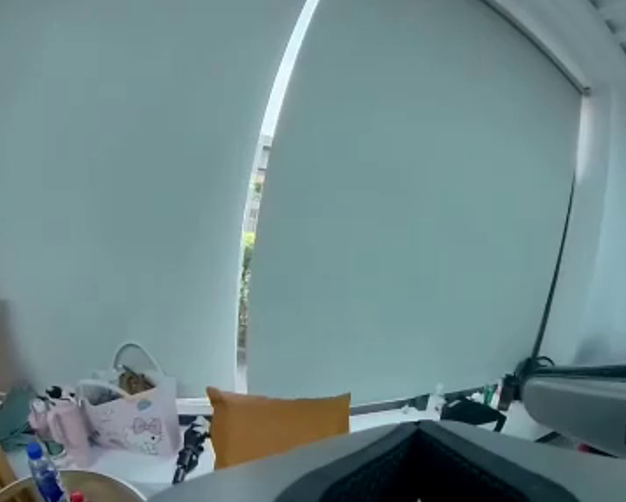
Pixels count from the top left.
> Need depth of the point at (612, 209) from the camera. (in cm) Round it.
About 98 cm.
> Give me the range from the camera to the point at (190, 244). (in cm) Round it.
About 89 cm.
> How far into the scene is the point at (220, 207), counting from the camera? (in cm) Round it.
About 90 cm.
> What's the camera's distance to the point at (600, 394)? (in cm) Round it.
About 5 cm.
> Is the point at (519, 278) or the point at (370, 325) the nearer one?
The point at (370, 325).
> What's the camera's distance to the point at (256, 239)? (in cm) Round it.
About 87 cm.
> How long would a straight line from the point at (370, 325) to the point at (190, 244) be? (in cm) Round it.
About 69 cm.
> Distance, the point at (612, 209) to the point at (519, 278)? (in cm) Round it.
About 89 cm.
